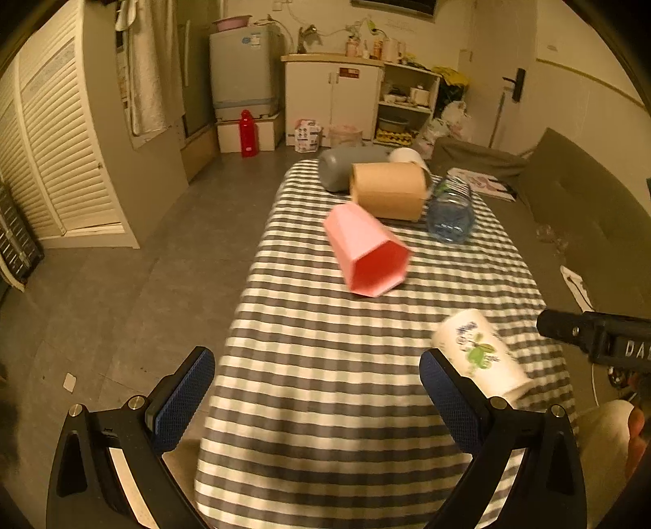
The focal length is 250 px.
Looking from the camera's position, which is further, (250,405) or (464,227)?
(464,227)

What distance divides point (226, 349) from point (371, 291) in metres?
0.15

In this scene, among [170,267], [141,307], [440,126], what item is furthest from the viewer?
[440,126]

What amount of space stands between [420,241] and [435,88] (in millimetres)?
2048

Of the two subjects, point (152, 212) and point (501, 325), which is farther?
point (152, 212)

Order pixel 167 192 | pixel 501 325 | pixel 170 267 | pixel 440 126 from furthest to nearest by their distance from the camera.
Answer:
pixel 440 126 → pixel 167 192 → pixel 170 267 → pixel 501 325

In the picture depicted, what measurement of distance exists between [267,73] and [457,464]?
6.778 feet

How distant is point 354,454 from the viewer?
0.487ft

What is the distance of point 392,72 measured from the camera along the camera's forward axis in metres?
1.47

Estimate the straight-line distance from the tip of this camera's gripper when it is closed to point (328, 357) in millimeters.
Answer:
79

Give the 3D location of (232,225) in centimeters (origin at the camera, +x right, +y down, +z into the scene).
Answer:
(-40.6, -25.7, 114.4)

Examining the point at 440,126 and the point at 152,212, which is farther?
the point at 440,126

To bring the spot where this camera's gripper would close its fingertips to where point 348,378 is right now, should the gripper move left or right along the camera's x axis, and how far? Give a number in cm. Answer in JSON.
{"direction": "right", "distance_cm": 2.6}

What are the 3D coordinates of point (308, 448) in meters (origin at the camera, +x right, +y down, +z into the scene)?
(-0.006, 0.123, 0.152)

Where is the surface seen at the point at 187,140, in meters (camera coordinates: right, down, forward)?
(-0.870, -0.931, 1.335)

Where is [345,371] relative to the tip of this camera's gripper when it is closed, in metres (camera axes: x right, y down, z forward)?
(0.024, 0.041, 0.064)

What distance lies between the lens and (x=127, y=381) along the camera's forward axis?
2.030 feet

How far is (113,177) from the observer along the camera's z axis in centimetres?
74.3

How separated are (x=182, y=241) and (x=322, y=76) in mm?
1530

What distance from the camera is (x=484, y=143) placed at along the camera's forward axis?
52.81 inches

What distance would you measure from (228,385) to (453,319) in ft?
0.62

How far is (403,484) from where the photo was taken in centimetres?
12.9

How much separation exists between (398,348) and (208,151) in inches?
78.51

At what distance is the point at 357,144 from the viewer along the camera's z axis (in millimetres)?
1608

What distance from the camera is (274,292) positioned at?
24.6cm

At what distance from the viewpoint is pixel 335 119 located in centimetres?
167.4

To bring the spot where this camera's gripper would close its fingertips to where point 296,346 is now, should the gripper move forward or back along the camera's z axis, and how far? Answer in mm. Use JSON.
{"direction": "forward", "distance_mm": 77}
